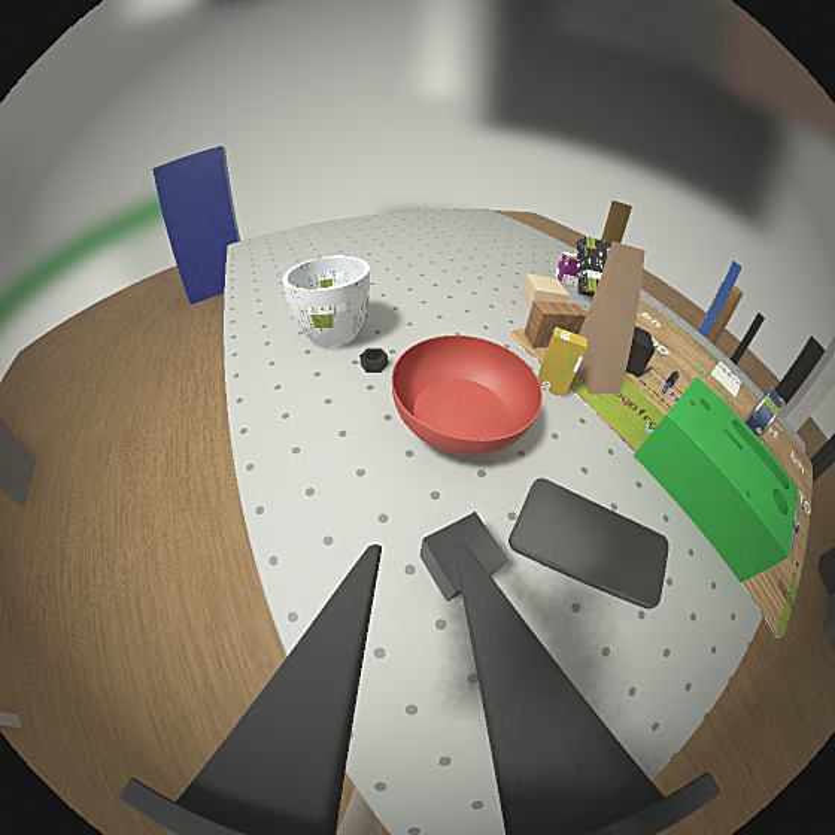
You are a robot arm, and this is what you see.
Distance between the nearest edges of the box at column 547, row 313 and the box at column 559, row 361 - 55 millimetres
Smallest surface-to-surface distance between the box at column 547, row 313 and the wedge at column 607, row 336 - 24 millimetres
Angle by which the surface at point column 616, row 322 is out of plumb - 20 degrees
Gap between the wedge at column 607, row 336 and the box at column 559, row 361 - 28 millimetres
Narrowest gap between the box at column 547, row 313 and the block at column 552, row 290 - 57 millimetres
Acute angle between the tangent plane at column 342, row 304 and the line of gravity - 4 degrees
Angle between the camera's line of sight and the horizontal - 49 degrees
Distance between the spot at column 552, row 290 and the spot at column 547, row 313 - 116 millimetres
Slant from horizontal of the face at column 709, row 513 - 90 degrees
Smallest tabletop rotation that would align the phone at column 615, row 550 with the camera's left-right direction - 31 degrees
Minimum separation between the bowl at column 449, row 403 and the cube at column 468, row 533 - 48 millimetres
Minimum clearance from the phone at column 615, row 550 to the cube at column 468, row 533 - 22 millimetres
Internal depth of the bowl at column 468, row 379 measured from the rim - 39 millimetres
